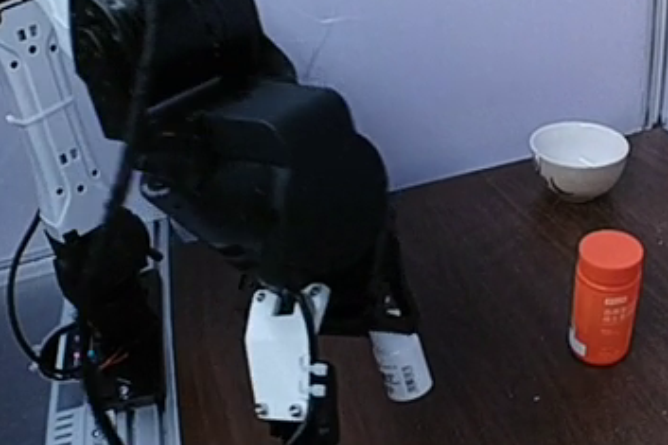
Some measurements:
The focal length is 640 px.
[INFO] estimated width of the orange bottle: 0.053 m
